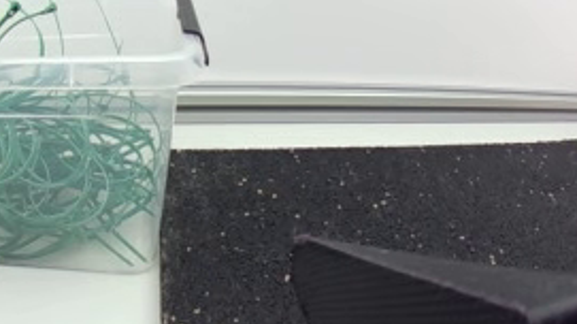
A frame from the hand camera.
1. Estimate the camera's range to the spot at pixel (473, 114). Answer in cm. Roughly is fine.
Its depth is about 67 centimetres.
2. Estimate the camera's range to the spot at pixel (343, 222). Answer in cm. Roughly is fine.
Its depth is about 42 centimetres.
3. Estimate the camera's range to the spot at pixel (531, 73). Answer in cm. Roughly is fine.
Its depth is about 72 centimetres.
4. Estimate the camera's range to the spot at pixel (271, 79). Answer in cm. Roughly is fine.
Its depth is about 60 centimetres.
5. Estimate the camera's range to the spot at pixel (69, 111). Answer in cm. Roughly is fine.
Its depth is about 25 centimetres.
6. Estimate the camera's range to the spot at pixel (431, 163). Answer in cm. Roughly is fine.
Its depth is about 53 centimetres.
